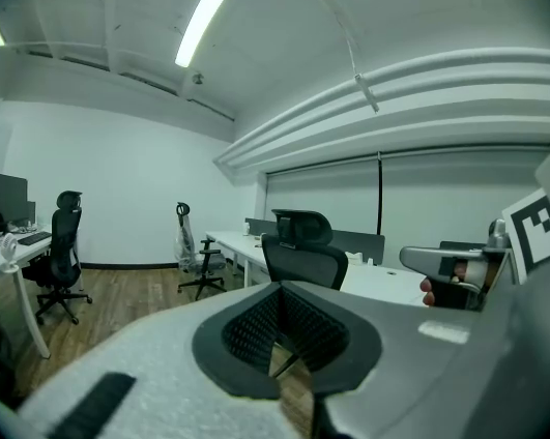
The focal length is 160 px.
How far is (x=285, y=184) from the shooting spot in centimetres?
222.0

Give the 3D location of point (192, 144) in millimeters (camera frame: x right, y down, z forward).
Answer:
(-1466, -1313, 2385)

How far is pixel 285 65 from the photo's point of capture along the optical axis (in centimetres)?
161.6

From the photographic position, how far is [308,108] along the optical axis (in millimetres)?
1087

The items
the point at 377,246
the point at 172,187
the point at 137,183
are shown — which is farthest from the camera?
the point at 172,187

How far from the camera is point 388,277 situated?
839mm

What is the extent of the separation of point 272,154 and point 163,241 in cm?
218.5

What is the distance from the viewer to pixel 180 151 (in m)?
2.263

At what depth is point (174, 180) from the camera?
2.241 metres

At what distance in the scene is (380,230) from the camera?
4.277ft

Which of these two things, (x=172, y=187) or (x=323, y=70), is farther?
(x=172, y=187)

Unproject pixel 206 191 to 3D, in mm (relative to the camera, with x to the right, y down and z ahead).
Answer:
(-1225, -502, 2632)

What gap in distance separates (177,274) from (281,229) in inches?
89.07

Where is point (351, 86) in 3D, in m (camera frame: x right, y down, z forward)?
(0.520, -0.886, 0.780)

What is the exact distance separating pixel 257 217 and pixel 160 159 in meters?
1.848

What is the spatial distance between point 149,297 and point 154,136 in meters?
2.361

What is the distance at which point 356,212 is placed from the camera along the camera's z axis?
1.480m

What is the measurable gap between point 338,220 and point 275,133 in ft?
3.913

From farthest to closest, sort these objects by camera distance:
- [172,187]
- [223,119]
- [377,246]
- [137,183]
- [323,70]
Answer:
[223,119]
[172,187]
[137,183]
[323,70]
[377,246]

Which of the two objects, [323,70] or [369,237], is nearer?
[369,237]

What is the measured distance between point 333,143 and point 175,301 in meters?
2.473

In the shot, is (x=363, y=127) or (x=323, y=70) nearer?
(x=363, y=127)

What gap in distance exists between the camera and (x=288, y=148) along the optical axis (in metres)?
1.871
